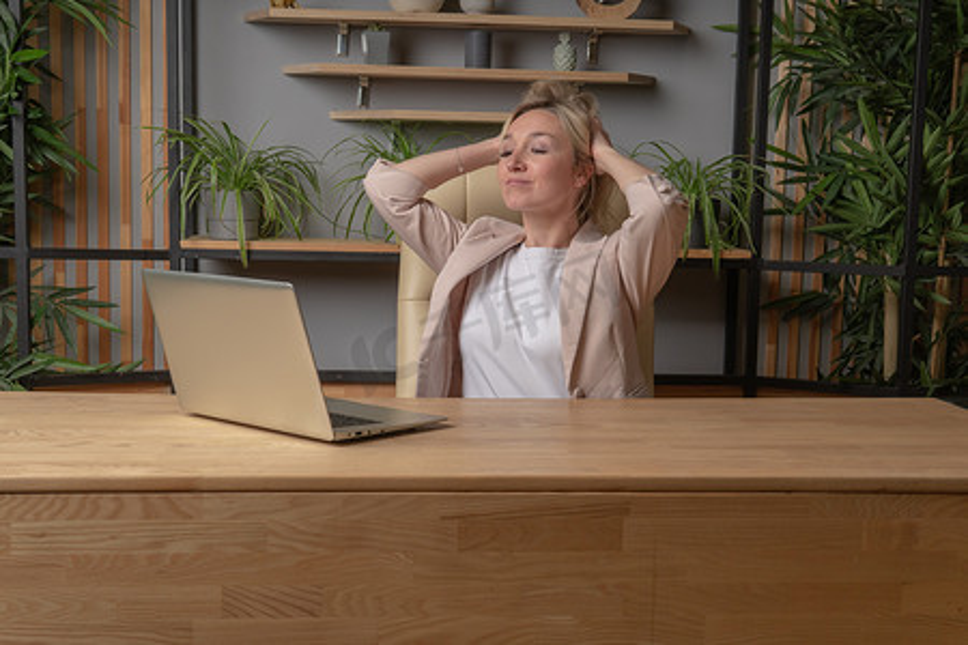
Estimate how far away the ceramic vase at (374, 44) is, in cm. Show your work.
Edges: (375, 29), (375, 64)
Actual size ≈ 12.4 cm
Apparent size = 64 − 29 = 35 px
Focal length ≈ 1050 px
Distance = focal length × actual size ÷ apparent size = 1050 × 12.4 ÷ 35 = 372.0 cm
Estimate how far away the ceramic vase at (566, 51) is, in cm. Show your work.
Edges: (565, 32), (565, 71)
Actual size ≈ 14.1 cm
Apparent size = 71 − 32 = 39 px
Distance = focal length × actual size ÷ apparent size = 1050 × 14.1 ÷ 39 = 379.6 cm
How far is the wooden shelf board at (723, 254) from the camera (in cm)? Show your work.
Edges: (682, 254), (751, 254)
Actual size ≈ 23.0 cm
Apparent size = 751 − 682 = 69 px
Distance = focal length × actual size ÷ apparent size = 1050 × 23.0 ÷ 69 = 350.0 cm
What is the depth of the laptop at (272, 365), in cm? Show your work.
Edges: (166, 363), (444, 418)
Actual size ≈ 36.5 cm
Apparent size = √((444 − 166)² + (418 − 363)²) = 283 px
Distance = focal length × actual size ÷ apparent size = 1050 × 36.5 ÷ 283 = 135.4 cm
